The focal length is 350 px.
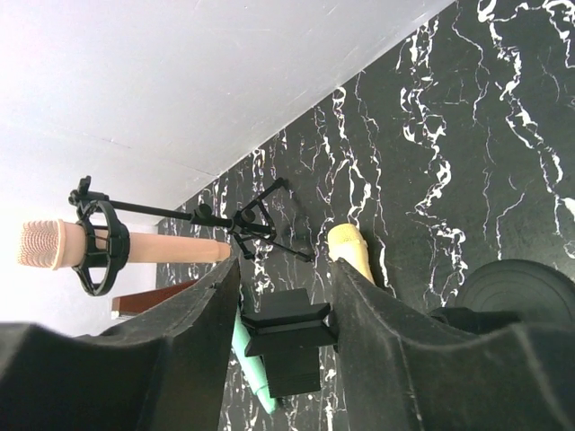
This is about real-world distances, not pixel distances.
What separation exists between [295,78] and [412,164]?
230mm

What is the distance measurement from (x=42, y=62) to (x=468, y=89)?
53.7 cm

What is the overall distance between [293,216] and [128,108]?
32.1cm

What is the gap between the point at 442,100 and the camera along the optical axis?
1.349 ft

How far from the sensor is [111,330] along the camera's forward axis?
0.245ft

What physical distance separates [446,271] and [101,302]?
0.894 m

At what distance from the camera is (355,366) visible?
3.93 inches

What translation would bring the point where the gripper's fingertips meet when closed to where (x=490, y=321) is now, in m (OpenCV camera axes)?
(0.158, 0.059, 0.120)

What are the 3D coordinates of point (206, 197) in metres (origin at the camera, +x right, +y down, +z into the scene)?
(-0.195, -0.050, 0.841)

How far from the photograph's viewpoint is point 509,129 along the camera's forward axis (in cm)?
35.0

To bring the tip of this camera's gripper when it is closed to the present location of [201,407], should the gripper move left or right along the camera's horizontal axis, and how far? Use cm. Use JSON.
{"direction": "left", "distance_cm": 2.1}

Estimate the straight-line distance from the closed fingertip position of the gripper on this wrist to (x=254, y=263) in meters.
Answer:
0.505

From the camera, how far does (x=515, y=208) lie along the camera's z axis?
0.335 meters

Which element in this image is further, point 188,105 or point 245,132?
point 245,132

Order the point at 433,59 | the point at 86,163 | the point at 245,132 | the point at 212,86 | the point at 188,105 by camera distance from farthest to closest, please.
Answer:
the point at 86,163, the point at 245,132, the point at 188,105, the point at 212,86, the point at 433,59

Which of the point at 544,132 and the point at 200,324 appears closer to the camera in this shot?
the point at 200,324

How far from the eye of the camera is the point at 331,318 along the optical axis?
14.3 cm

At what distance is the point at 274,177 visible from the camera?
2.107ft

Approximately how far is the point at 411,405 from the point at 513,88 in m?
0.394

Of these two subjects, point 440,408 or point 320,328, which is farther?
point 320,328

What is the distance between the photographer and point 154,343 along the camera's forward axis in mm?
61

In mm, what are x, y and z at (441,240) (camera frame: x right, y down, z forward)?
(169, 23, 386)

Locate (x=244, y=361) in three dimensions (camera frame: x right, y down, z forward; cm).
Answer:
(-7.0, 23.2, 57.3)

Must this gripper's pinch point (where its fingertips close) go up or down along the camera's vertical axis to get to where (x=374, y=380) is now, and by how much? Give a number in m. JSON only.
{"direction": "down", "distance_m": 0.017}

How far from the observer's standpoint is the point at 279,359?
140 mm

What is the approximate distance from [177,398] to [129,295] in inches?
23.56

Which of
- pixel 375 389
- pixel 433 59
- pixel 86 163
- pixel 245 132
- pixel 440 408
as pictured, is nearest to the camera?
pixel 440 408
